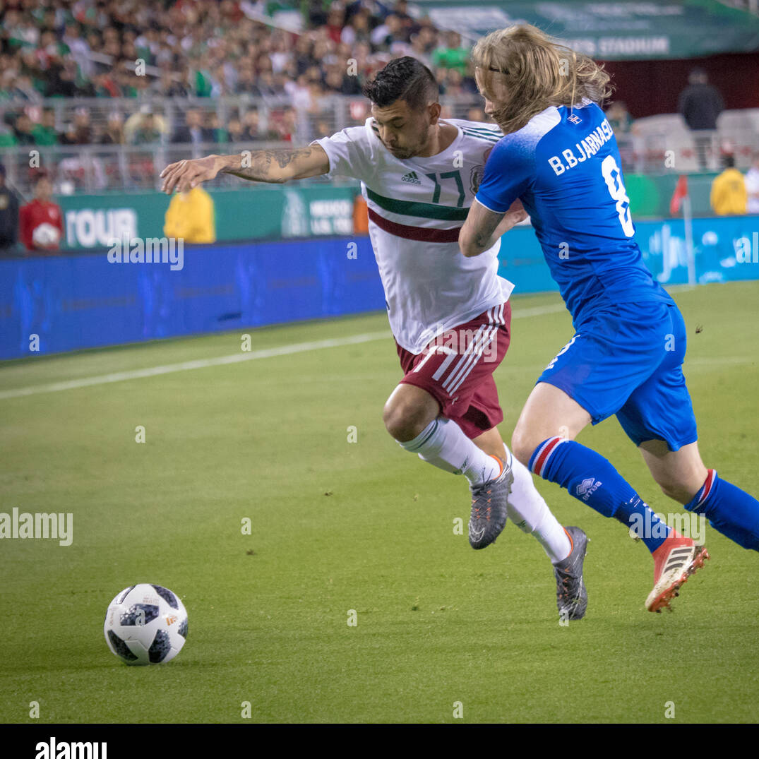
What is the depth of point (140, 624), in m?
4.80
